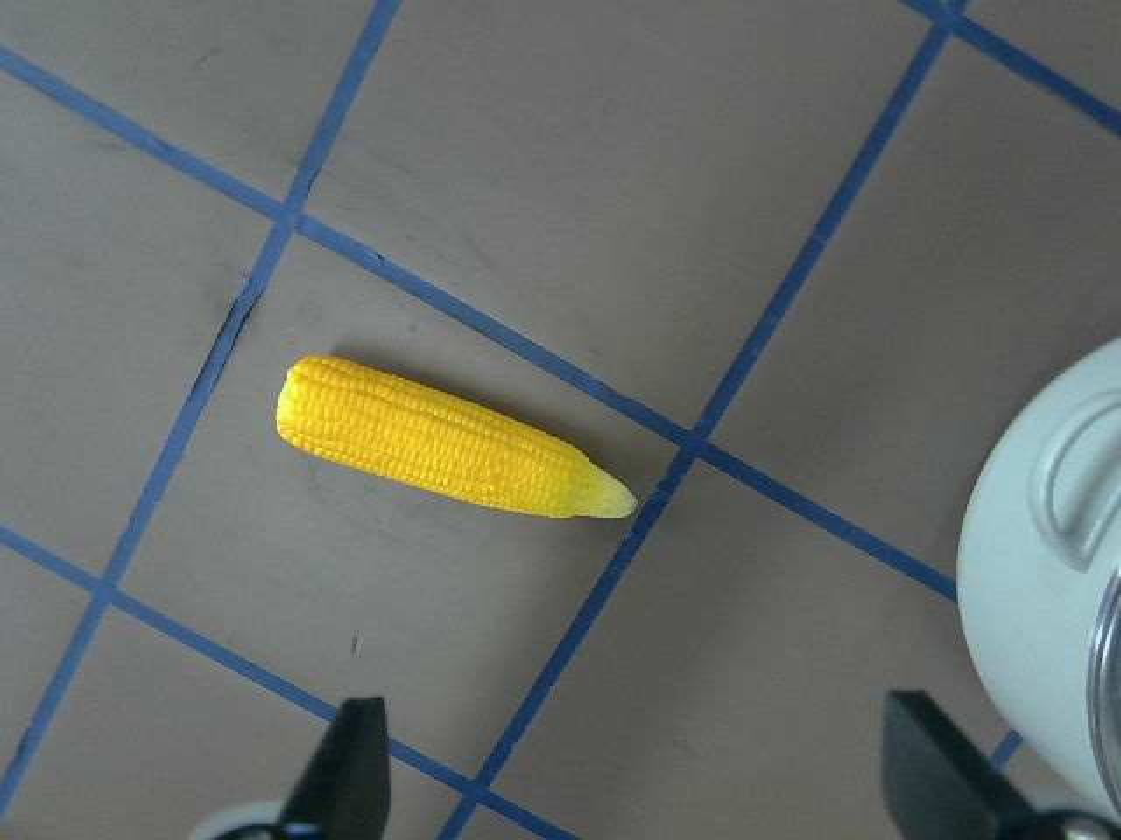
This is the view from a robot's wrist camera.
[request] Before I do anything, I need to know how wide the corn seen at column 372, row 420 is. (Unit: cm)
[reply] 4.7
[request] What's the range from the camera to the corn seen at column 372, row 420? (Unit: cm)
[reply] 38.6
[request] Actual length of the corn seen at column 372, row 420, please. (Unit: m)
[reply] 0.182
